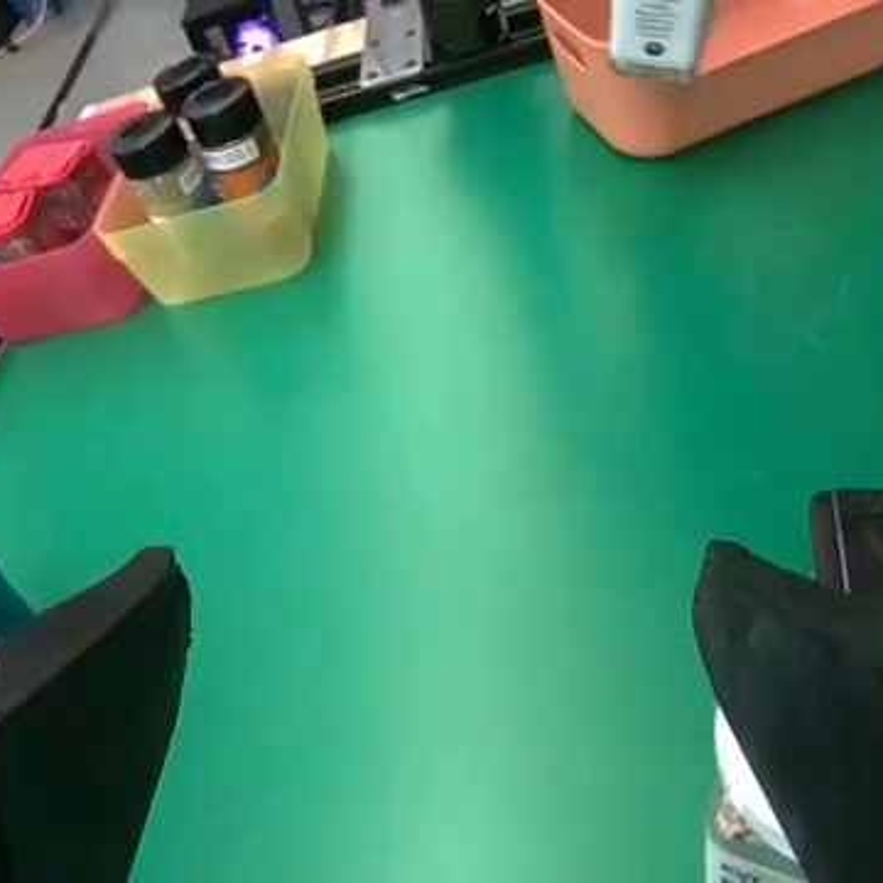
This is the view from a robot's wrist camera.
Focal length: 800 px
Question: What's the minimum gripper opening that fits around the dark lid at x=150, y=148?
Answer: 0.042 m

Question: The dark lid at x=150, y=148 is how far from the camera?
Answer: 0.459 m

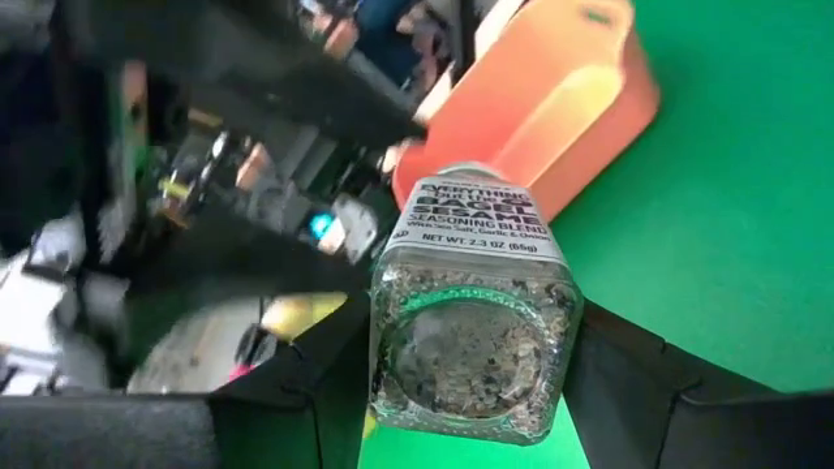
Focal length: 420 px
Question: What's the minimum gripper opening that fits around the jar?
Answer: 0.040 m

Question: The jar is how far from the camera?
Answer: 0.081 m

